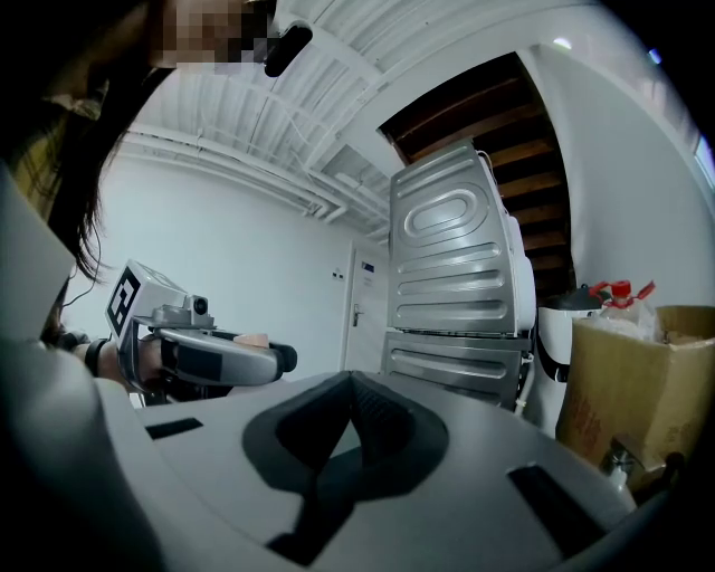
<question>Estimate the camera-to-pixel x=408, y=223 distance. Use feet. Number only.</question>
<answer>2.3</answer>
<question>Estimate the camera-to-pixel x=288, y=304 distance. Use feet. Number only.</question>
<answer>6.0</answer>
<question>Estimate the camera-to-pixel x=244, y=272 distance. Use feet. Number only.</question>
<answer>5.1</answer>
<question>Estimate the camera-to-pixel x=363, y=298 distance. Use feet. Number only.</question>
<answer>8.1</answer>
